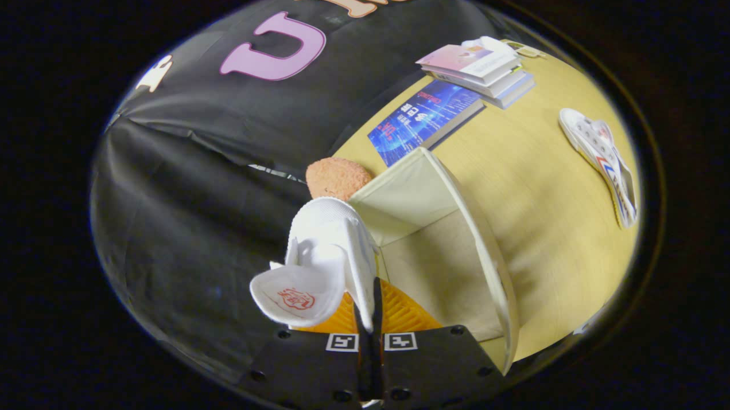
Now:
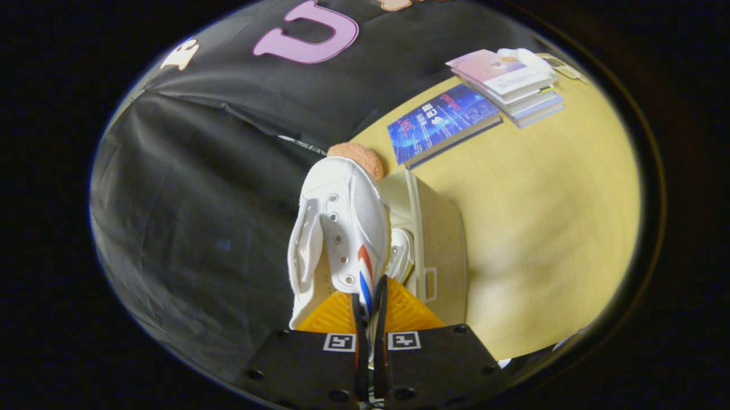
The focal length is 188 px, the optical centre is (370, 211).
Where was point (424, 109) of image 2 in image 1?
[403, 109]
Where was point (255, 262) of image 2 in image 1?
[245, 306]
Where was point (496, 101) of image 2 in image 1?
[475, 87]
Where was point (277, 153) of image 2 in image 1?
[250, 184]
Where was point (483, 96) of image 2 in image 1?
[460, 86]
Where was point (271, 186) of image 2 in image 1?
[248, 218]
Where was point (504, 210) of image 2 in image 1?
[522, 189]
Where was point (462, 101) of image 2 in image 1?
[442, 94]
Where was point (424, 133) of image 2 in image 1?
[410, 132]
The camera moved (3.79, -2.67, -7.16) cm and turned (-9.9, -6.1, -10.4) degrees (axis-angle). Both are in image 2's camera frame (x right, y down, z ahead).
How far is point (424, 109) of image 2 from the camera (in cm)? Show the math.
In image 1: (403, 109)
Lens distortion: too large to triangulate
Estimated depth ≈ 40.1 cm
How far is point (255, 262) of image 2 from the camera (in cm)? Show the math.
In image 1: (245, 306)
Lens distortion: too large to triangulate
Estimated depth ≈ 49.7 cm
